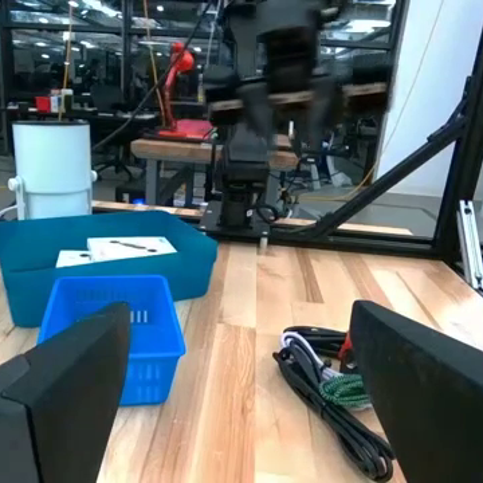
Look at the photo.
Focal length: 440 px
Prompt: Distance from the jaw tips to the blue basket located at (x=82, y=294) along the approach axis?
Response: 0.312 meters

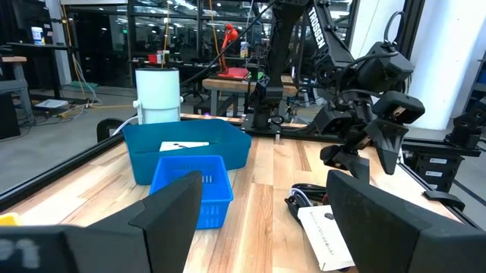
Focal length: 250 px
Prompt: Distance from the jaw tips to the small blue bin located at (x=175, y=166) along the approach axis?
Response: 0.312 meters

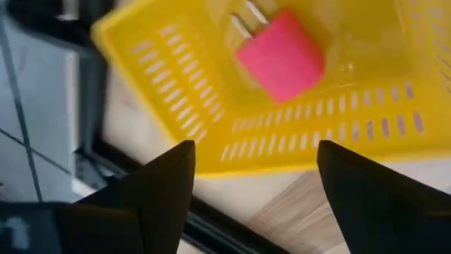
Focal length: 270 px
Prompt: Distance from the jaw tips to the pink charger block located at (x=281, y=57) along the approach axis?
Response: 0.059 meters

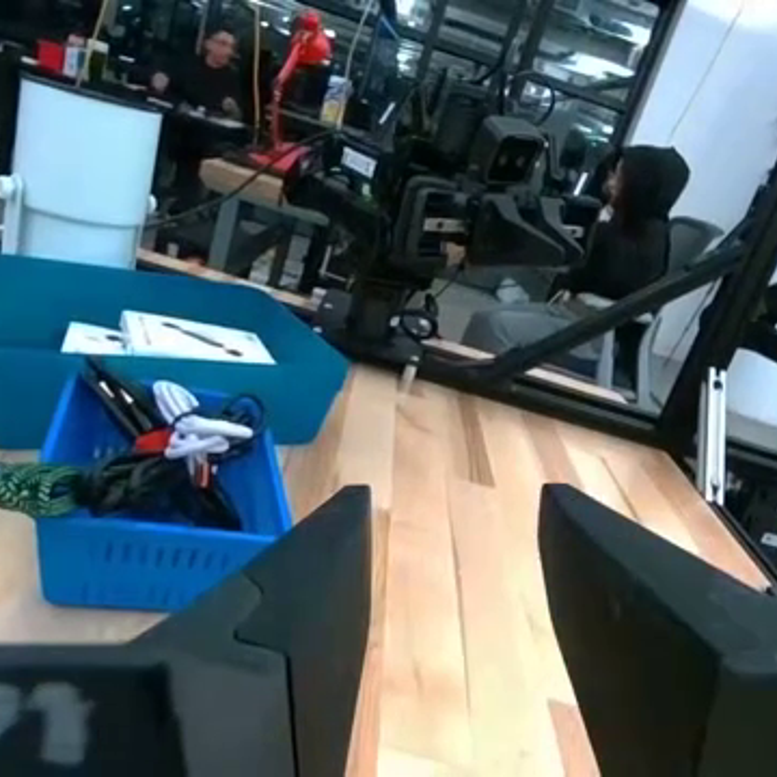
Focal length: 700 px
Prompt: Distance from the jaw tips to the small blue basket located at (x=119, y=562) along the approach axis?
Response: 0.164 meters

